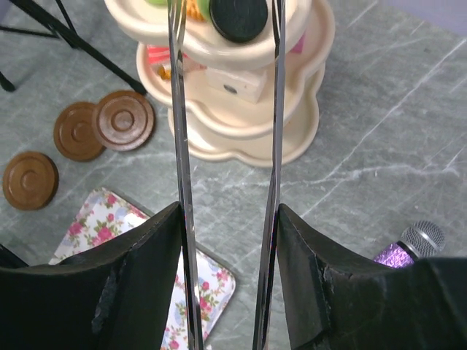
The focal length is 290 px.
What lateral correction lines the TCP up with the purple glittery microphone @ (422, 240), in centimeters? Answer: 25.4cm right
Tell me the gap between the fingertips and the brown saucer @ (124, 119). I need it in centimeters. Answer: 41.9cm
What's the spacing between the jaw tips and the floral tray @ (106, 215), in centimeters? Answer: 42.4cm
